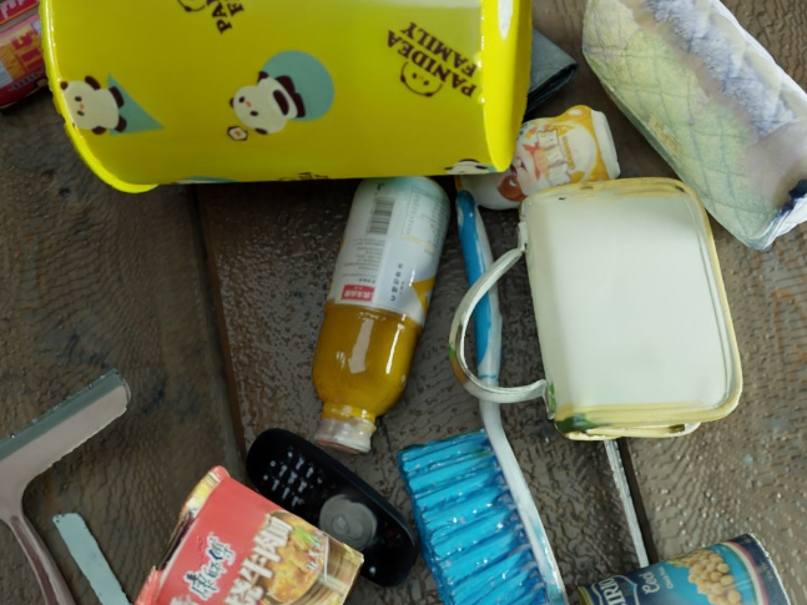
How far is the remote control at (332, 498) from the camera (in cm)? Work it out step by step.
Edges: (254, 440), (413, 567)
Physical size across the line of sight ≈ 13.2 cm
Size in the image = √((413 - 254)² + (567 - 440)²) = 203 px
Focal length ≈ 1140 px
Distance = focal length · physical size / size in the image = 1140 · 13.2 / 203 = 74.1 cm
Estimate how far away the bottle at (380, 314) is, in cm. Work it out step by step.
Edges: (414, 176), (347, 453)
Physical size across the line of sight ≈ 19.0 cm
Size in the image = √((414 - 347)² + (453 - 176)²) = 285 px
Distance = focal length · physical size / size in the image = 1140 · 19.0 / 285 = 76.0 cm
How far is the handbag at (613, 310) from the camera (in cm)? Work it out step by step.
Edges: (449, 335), (736, 335)
Physical size across the line of sight ≈ 18.4 cm
Size in the image = 736 - 449 = 287 px
Distance = focal length · physical size / size in the image = 1140 · 18.4 / 287 = 73.1 cm
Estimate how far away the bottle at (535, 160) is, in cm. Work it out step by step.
Edges: (458, 183), (613, 138)
Physical size across the line of sight ≈ 11.0 cm
Size in the image = √((613 - 458)² + (183 - 138)²) = 161 px
Distance = focal length · physical size / size in the image = 1140 · 11.0 / 161 = 77.9 cm
